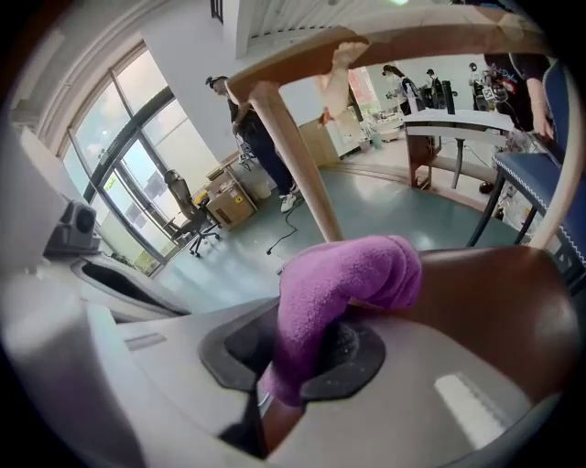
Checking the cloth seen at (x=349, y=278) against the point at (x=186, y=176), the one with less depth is the cloth seen at (x=349, y=278).
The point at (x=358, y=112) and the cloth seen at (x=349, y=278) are 3.96 m apart.
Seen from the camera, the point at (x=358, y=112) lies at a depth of 2.45 m.
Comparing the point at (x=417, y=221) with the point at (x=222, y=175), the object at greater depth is the point at (x=222, y=175).
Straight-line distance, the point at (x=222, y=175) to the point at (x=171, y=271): 1.97 m.
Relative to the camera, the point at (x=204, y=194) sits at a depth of 2.02 m.
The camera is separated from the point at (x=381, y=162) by 1.69 m.
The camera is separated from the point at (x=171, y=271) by 1.98 m.
